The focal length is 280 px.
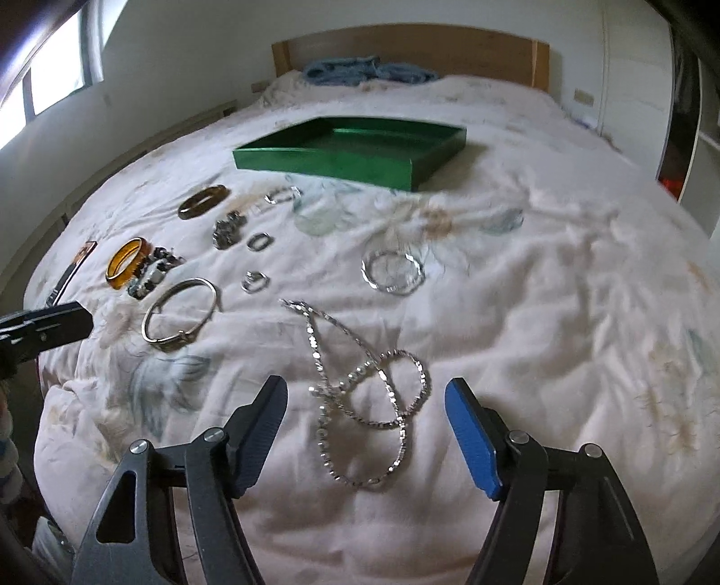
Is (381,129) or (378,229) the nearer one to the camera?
(378,229)

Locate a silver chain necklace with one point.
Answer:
(360,382)

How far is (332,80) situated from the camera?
115.5cm

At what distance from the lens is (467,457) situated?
7.7 centimetres

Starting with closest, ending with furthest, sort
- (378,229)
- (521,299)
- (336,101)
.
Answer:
(521,299) < (378,229) < (336,101)

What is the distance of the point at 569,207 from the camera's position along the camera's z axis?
22.8 cm

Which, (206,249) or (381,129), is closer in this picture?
(206,249)

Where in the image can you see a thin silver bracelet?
(392,272)

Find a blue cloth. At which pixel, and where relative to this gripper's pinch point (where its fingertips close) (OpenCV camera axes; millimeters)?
(360, 72), offset (-35, -1318, 985)

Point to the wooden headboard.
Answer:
(414,47)

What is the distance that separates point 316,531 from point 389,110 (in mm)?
823

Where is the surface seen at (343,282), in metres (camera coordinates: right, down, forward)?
(-0.015, -0.016, 0.179)

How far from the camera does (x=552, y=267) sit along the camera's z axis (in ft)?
0.56

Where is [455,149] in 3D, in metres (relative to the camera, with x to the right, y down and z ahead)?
(0.122, -0.216, 0.324)

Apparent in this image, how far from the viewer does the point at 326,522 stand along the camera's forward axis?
95 millimetres

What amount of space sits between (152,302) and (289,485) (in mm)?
190

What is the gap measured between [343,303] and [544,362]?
0.12m

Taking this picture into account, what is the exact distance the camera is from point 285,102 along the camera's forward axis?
115.8cm

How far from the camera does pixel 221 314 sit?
169mm

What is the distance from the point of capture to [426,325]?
6.04 inches

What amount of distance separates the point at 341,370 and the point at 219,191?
299 mm
